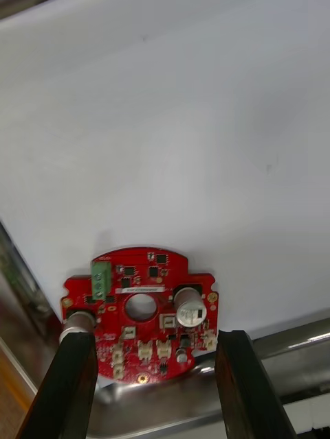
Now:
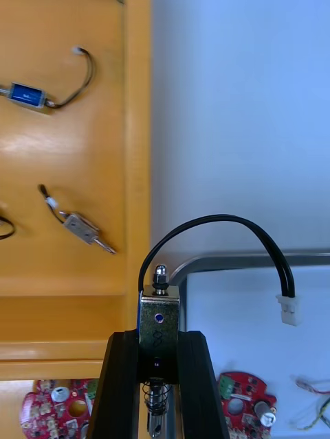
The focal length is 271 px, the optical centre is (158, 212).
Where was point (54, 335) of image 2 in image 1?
out of view
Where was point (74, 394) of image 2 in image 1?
out of view
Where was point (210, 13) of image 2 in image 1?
out of view
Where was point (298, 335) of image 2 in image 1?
[215, 143]
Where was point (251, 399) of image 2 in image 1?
[164, 289]
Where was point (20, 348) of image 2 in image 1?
out of view
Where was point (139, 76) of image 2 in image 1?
out of view
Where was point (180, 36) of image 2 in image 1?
out of view
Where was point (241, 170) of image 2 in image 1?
out of view
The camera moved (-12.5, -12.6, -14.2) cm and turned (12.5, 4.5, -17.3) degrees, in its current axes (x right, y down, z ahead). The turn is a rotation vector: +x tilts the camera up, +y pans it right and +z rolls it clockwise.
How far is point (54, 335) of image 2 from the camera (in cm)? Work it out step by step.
Same point in image 1: out of view, so can't triangulate
Depth ≈ 20.7 cm
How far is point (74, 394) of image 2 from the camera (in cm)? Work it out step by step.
Same point in image 1: out of view, so can't triangulate
Depth ≈ 27.1 cm
